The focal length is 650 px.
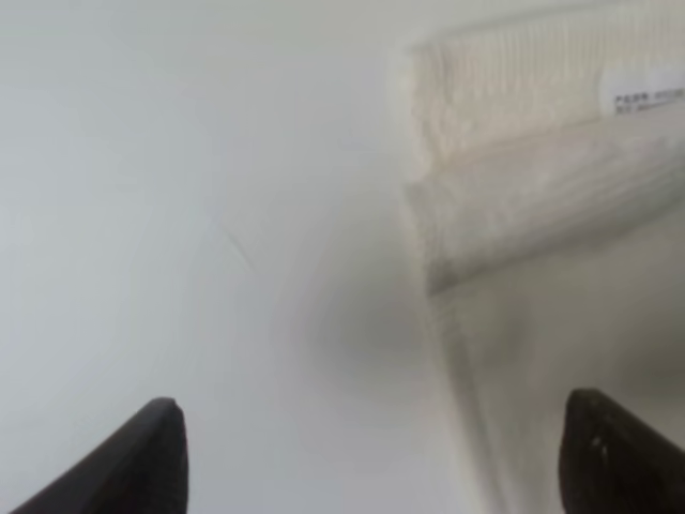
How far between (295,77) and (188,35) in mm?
26

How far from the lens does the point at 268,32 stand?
151 millimetres

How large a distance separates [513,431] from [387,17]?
10.5 centimetres

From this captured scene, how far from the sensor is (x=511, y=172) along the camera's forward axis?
15.3cm

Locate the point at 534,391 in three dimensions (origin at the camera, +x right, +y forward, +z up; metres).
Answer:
(0.048, 0.162, -0.034)

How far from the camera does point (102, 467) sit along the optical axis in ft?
0.278

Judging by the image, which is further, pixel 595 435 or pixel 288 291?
pixel 288 291

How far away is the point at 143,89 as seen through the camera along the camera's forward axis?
0.155m

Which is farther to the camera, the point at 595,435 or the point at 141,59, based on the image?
the point at 141,59

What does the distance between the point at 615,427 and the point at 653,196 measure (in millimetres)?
78

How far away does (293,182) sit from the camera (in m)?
0.157

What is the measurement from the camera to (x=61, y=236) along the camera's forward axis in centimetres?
16.3

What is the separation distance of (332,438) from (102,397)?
61 mm

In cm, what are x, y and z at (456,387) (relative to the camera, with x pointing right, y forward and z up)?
(2.9, 16.3, -3.3)

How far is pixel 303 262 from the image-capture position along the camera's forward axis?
161mm

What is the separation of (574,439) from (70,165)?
12.7 centimetres

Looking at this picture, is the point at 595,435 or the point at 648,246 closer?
the point at 595,435

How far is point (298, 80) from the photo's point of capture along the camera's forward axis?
0.501 ft

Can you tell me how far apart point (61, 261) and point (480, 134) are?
0.107 metres

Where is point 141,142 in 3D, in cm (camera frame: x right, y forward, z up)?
(-4.8, 15.8, 2.7)

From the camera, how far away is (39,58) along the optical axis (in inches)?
6.10
